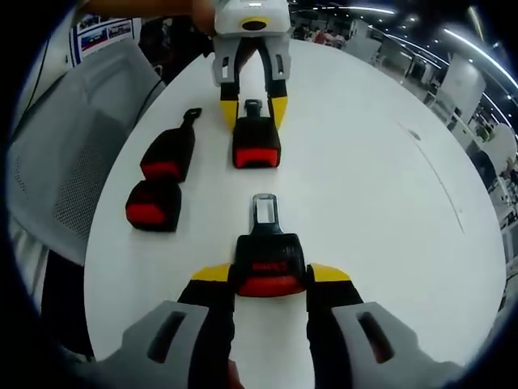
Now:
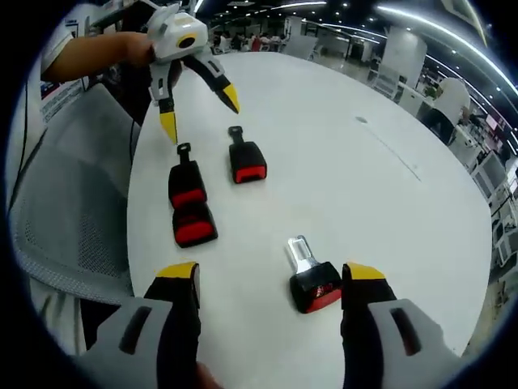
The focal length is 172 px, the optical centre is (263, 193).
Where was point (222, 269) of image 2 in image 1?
[168, 275]
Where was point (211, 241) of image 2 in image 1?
[166, 232]
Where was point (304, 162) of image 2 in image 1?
[336, 164]
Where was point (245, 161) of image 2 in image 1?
[253, 141]
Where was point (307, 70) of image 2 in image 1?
[365, 70]
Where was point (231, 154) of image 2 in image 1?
[236, 128]
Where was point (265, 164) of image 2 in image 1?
[278, 149]
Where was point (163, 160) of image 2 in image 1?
[169, 123]
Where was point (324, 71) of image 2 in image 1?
[384, 77]
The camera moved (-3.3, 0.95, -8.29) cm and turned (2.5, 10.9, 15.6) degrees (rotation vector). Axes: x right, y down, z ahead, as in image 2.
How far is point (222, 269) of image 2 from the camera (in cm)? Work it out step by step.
In image 1: (168, 275)
Lens distortion: too large to triangulate
Depth: about 18.4 cm
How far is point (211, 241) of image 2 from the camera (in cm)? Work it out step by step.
In image 1: (166, 232)
Lens distortion: too large to triangulate
Depth: about 20.5 cm
